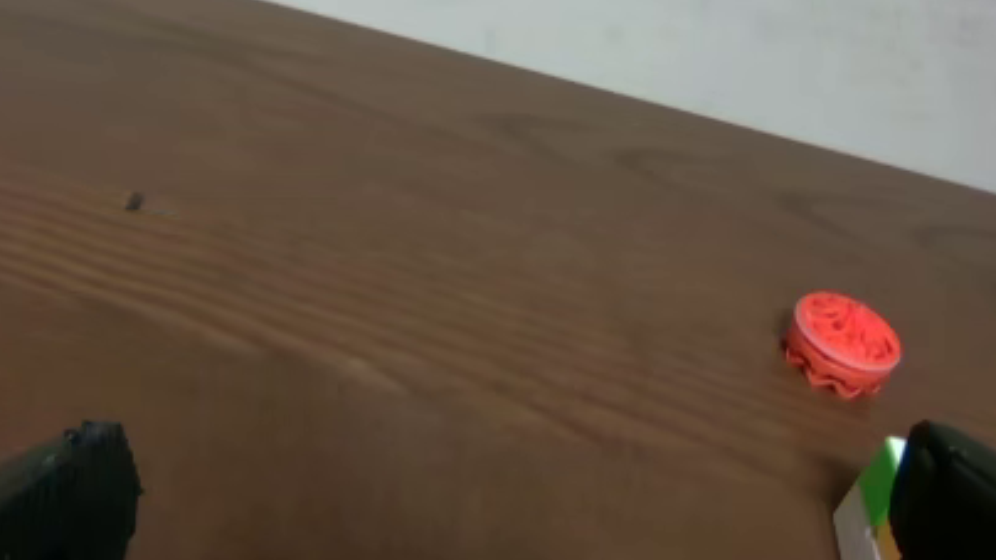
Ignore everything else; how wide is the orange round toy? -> 4.9 centimeters
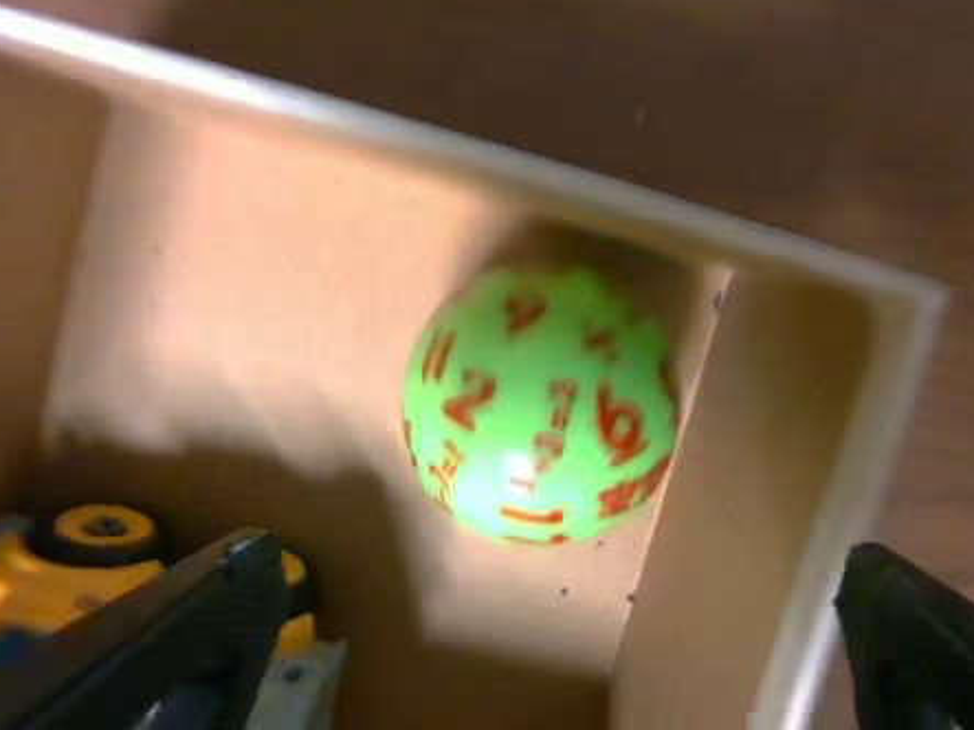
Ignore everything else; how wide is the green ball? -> 6.1 centimeters
